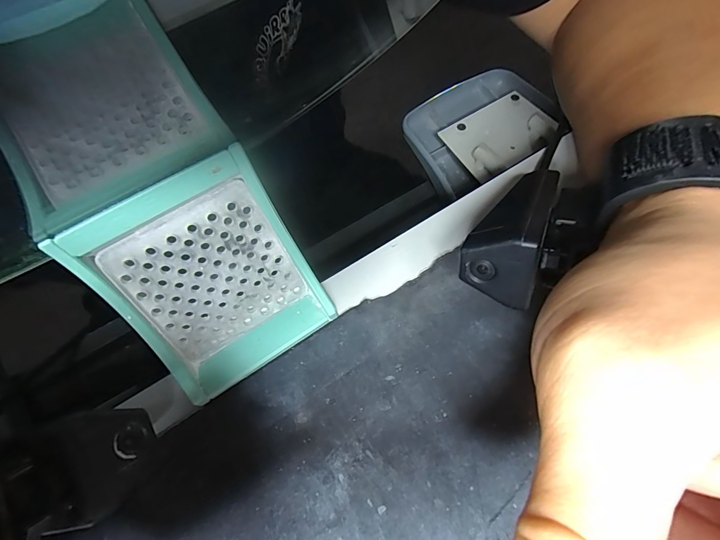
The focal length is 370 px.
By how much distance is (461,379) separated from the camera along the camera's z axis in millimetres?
168

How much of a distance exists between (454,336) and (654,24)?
167mm

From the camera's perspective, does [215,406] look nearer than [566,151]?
Yes

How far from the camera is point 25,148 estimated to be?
0.139 metres

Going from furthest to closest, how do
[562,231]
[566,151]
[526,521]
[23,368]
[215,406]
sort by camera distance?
[23,368] > [566,151] > [215,406] > [562,231] > [526,521]

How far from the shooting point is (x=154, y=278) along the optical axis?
0.491 feet

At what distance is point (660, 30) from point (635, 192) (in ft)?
0.340

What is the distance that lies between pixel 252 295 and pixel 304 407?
5.6 centimetres

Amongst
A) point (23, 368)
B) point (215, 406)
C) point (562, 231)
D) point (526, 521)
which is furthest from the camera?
point (23, 368)

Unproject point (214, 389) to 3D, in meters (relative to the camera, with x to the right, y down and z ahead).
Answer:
(-0.065, 0.054, 0.165)

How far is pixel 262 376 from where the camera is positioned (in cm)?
17.1

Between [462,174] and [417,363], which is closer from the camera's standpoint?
[417,363]

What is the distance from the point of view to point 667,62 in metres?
0.148

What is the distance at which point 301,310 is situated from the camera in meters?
0.177

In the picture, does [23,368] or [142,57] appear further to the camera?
[23,368]

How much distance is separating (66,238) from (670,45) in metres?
0.245

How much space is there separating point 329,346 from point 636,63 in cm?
18.6

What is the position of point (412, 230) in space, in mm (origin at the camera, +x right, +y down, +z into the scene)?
(29, -22, 201)

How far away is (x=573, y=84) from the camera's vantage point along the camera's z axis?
197mm

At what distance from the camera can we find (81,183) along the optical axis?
137 millimetres

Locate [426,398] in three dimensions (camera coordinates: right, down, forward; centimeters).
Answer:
(3.0, 5.8, 16.5)

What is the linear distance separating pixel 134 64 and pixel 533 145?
287 mm

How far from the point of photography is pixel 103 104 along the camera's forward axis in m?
0.148
